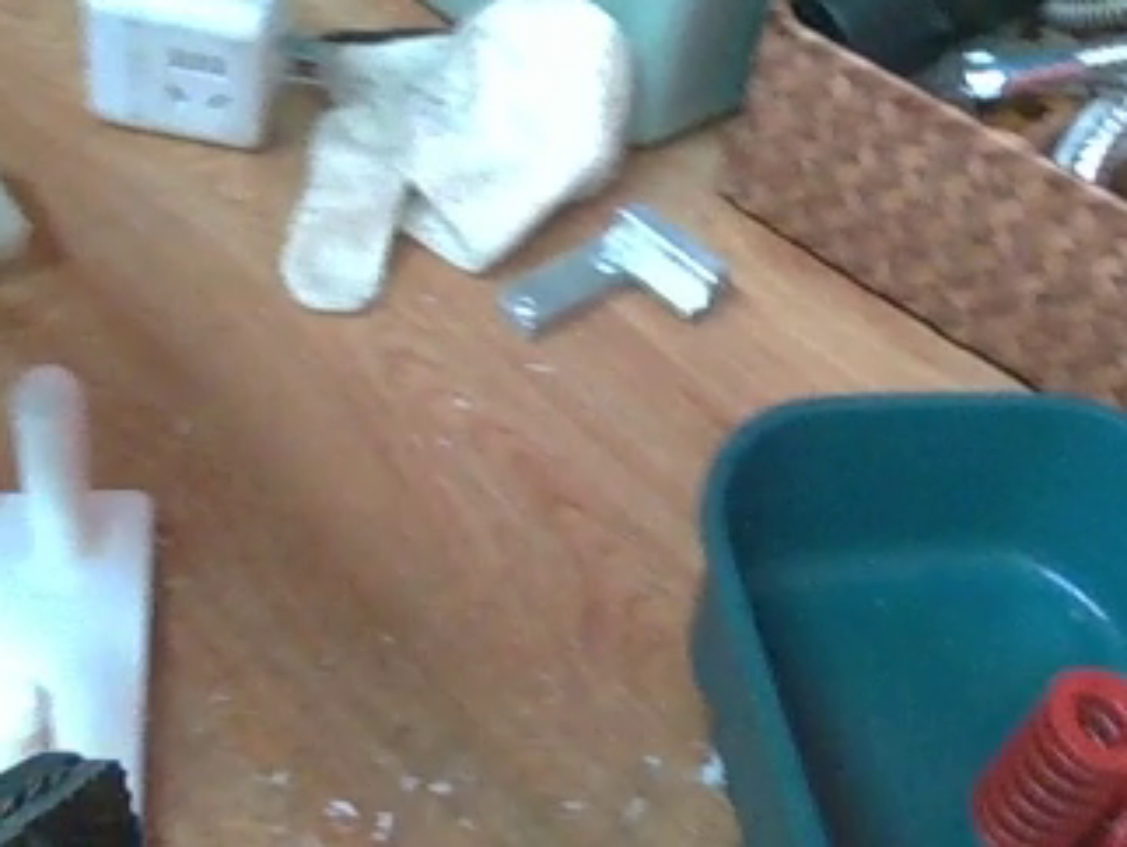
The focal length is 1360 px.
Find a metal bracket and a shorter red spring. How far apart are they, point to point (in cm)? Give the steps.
Metal bracket: pixel (649, 253), depth ~ 48.5 cm
Shorter red spring: pixel (1093, 736), depth ~ 34.7 cm
Gap across the image ~ 18.2 cm
Depth gap = 48.5 - 34.7 = 13.8 cm
Straight-line distance = sqrt(gap across the image**2 + depth gap**2) = sqrt(18.2**2 + 13.8**2) = 22.8 cm
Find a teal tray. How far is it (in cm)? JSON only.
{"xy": [922, 558], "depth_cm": 42.2}
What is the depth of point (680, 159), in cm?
55.5
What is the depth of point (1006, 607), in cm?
42.1
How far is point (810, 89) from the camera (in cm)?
49.3
